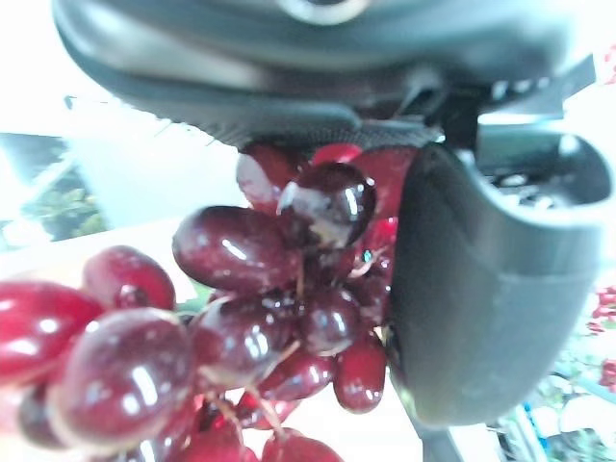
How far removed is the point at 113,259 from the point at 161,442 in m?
0.046

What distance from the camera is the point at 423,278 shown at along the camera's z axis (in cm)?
5.8

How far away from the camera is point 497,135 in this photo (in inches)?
1.88

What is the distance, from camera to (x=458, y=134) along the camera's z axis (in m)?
0.050

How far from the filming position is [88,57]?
0.140 feet

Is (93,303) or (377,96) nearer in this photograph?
(377,96)

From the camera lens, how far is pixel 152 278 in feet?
0.249

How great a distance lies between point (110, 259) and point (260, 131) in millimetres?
52

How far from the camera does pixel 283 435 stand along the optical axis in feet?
0.286

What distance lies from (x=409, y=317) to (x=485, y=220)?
0.029 meters

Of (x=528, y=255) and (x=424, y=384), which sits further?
(x=424, y=384)

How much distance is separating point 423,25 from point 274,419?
97mm

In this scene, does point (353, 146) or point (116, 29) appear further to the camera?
point (353, 146)

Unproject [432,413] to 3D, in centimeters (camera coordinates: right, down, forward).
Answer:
(2.5, 4.0, 6.7)

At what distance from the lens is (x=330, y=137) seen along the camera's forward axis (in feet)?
0.220

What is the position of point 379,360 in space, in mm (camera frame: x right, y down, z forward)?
(16, 34, 82)

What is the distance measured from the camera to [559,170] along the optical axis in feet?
0.170

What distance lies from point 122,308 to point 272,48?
67mm

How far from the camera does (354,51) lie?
40 mm

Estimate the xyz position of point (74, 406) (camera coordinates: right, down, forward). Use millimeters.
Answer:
(-43, 29, 50)
